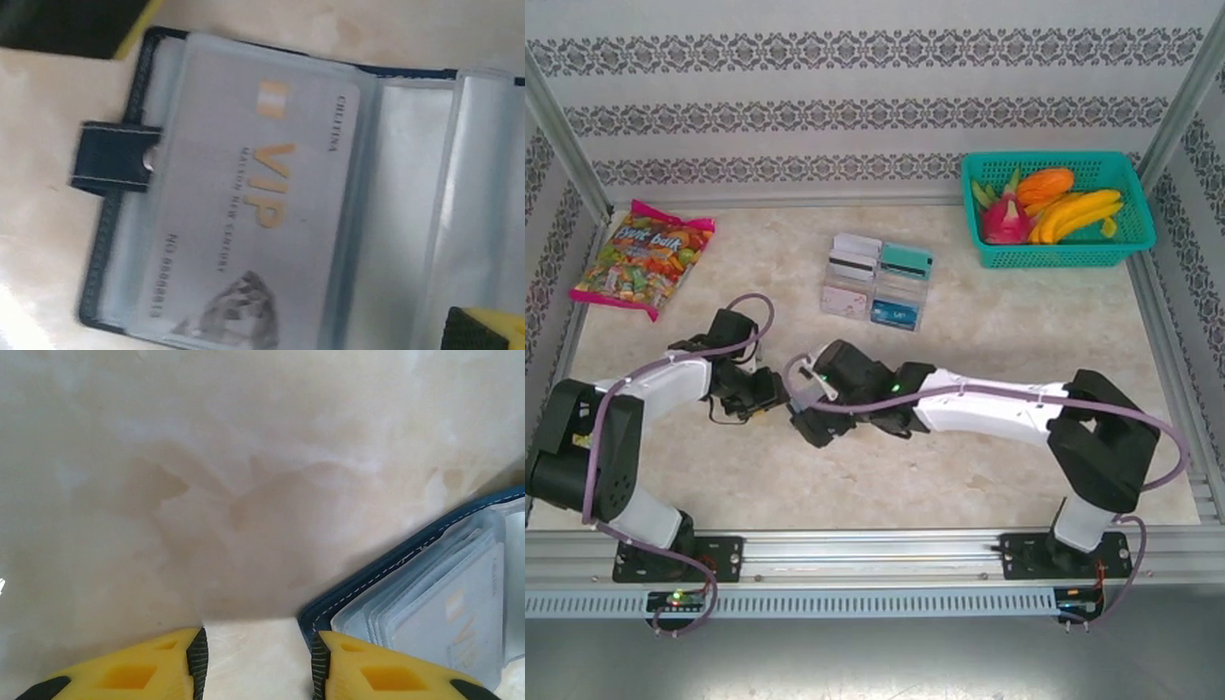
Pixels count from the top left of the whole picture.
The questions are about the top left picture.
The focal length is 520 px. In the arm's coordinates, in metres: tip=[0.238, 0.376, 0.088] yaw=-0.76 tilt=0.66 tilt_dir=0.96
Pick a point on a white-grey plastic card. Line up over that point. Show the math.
White-grey plastic card: at (257, 200)
Where the gripper would land: (222, 298)
Offset right in the picture ≈ 0.011 m
Offset up in the picture ≈ 0.029 m
Picture right, in the arm's axes = (cos(yaw), sin(yaw)) = (cos(-0.76), sin(-0.76)) = (0.725, -0.689)
Picture up, in the arm's axes = (-sin(yaw), cos(yaw)) = (0.689, 0.725)
Move = offset right * picture right + offset up * picture up = 0.011 * (0.725, -0.689) + 0.029 * (0.689, 0.725) = (0.028, 0.013) m
New position = tip + move = (0.238, 0.376) + (0.028, 0.013) = (0.266, 0.389) m
Length of the move = sqrt(0.028^2 + 0.013^2) = 0.031 m
Already lined up (within 0.02 m)? 0.031 >= 0.02, so no
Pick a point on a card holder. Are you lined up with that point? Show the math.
Card holder: at (395, 213)
Where the gripper would land: (222, 298)
Offset right in the picture ≈ 0.054 m
Offset up in the picture ≈ 0.025 m
Picture right, in the arm's axes = (cos(yaw), sin(yaw)) = (cos(-0.76), sin(-0.76)) = (0.725, -0.689)
Picture up, in the arm's axes = (-sin(yaw), cos(yaw)) = (0.689, 0.725)
Move = offset right * picture right + offset up * picture up = 0.054 * (0.725, -0.689) + 0.025 * (0.689, 0.725) = (0.056, -0.019) m
New position = tip + move = (0.238, 0.376) + (0.056, -0.019) = (0.294, 0.357) m
Length of the move = sqrt(0.056^2 + (-0.019)^2) = 0.059 m
Lined up (within 0.02 m)? 0.059 >= 0.02, so no
